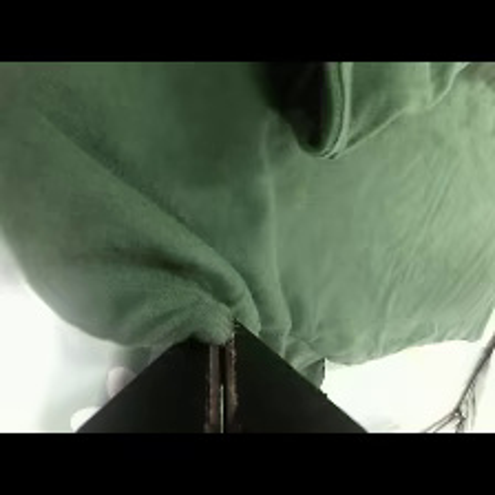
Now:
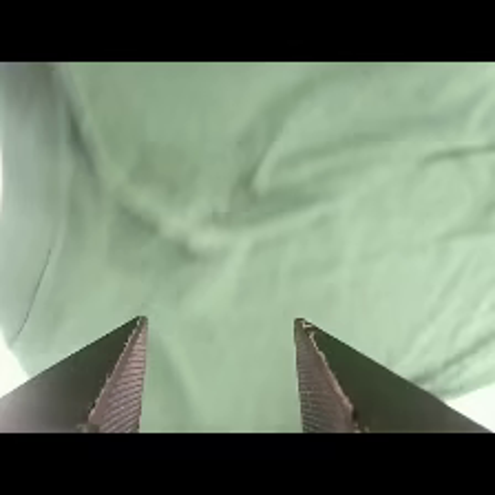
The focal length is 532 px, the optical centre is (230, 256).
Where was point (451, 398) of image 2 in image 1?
[372, 368]
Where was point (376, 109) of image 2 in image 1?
out of view
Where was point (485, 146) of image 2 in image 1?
out of view
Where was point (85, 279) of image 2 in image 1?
out of view
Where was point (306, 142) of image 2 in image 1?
out of view
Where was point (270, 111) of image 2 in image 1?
out of view
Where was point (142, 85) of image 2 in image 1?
out of view
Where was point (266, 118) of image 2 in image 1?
out of view
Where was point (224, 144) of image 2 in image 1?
out of view
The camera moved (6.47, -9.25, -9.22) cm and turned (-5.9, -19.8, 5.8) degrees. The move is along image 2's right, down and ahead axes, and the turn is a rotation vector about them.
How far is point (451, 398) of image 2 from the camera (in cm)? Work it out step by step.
Same point in image 1: (372, 368)
Lens distortion: small
With the camera's turn undone = (372, 368) rotated by (5.9, 19.8, -5.8) degrees = (605, 298)
Shift in x = 605 - 451 = 154 px
Pixels from centre = 605 - 230 = 375 px
Depth = (focal length * move right - pixels from centre * move ahead) / shift = (532 * 6.47 - 375 * (-9.22)) / 154 = (3442.04 - (-3457.5)) / 154 = 6899.54 / 154 = 44.8 cm
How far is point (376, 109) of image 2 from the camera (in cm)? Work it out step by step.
Same point in image 1: out of view, so can't triangulate
Estimated depth: about 24.9 cm
